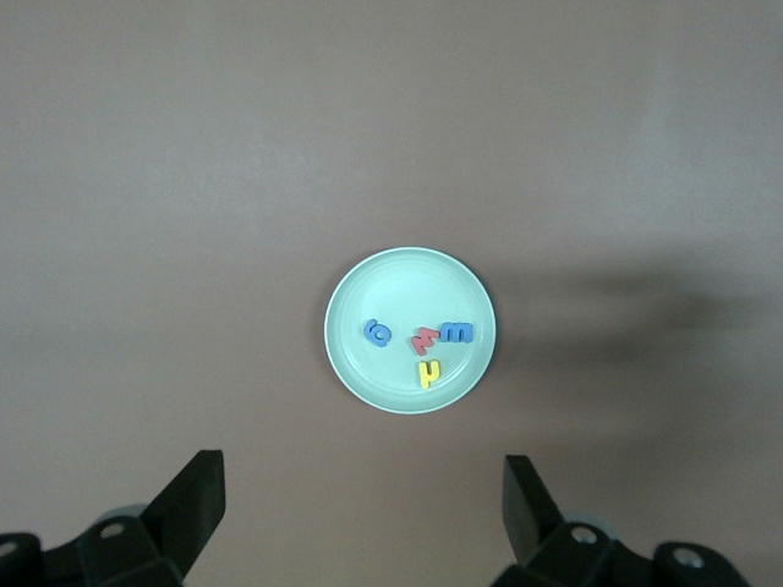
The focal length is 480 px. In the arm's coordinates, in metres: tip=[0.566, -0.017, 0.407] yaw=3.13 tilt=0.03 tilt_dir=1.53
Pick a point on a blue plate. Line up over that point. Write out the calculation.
Blue plate: at (406, 290)
Going straight down, the gripper lands at: (387, 308)
Offset right in the picture ~ 0.024 m
Offset up in the picture ~ 0.022 m
Picture right, in the arm's axes = (cos(yaw), sin(yaw)) = (cos(3.13), sin(3.13)) = (-1.000, 0.012)
Picture up, in the arm's axes = (-sin(yaw), cos(yaw)) = (-0.012, -1.000)
Move = offset right * picture right + offset up * picture up = 0.024 * (-1.000, 0.012) + 0.022 * (-0.012, -1.000) = (-0.024, -0.022) m
Goal = tip + move = (0.566, -0.017) + (-0.024, -0.022) = (0.542, -0.039) m
Length of the move = sqrt((-0.024)**2 + (-0.022)**2) = 0.033 m
Already lined up (within 0.02 m)? 0.033 >= 0.02, so no
